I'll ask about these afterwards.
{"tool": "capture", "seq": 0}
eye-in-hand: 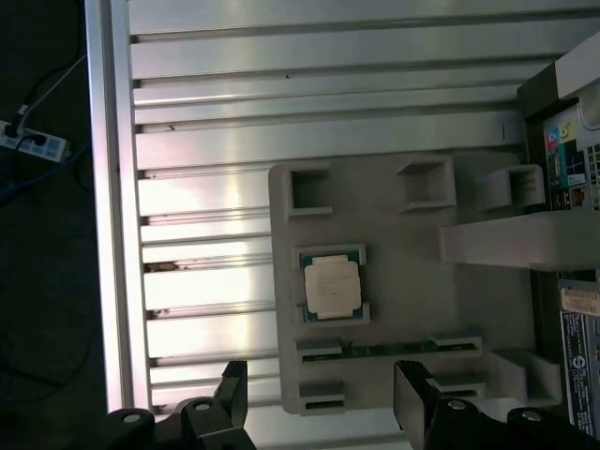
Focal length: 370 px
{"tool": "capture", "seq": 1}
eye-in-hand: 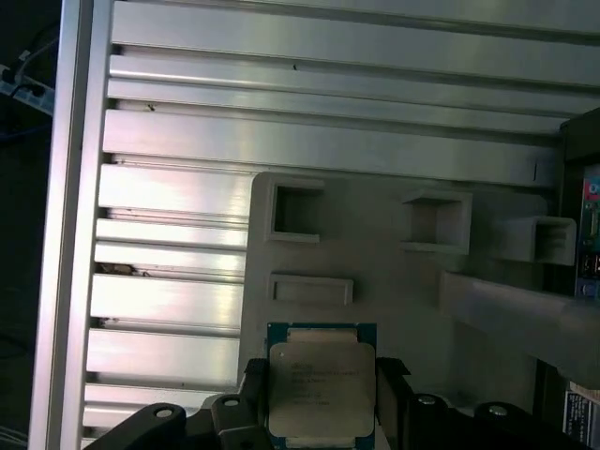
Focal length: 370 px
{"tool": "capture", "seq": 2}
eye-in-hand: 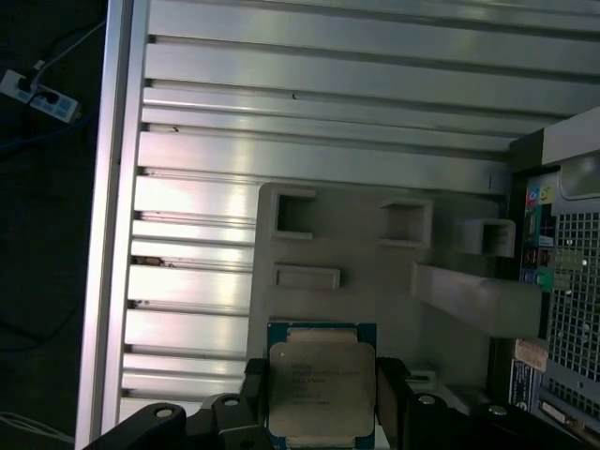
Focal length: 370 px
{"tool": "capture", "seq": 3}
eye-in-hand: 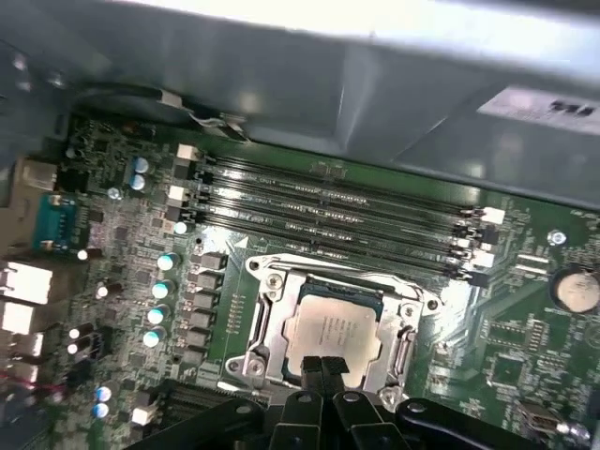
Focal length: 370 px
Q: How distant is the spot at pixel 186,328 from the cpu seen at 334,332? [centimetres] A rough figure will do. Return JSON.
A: {"answer_cm": 8}
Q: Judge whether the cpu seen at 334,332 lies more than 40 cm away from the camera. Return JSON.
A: {"answer": false}
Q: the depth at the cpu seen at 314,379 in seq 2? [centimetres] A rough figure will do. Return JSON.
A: {"answer_cm": 15}
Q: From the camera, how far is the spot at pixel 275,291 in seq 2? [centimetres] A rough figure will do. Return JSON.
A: {"answer_cm": 32}
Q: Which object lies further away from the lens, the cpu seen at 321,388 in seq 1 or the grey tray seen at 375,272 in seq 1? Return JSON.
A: {"answer": "grey tray"}
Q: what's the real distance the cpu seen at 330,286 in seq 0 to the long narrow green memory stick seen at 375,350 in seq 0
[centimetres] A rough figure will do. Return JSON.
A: {"answer_cm": 6}
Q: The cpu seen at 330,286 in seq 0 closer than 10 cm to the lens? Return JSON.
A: {"answer": false}
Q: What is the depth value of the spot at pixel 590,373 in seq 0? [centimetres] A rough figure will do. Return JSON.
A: {"answer_cm": 30}
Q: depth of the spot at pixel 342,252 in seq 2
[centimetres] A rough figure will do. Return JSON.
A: {"answer_cm": 33}
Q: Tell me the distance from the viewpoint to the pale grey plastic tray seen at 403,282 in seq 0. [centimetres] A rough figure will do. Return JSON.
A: {"answer_cm": 31}
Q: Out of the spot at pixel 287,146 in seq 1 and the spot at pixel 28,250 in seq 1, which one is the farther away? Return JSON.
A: {"answer": "spot at pixel 28,250 in seq 1"}
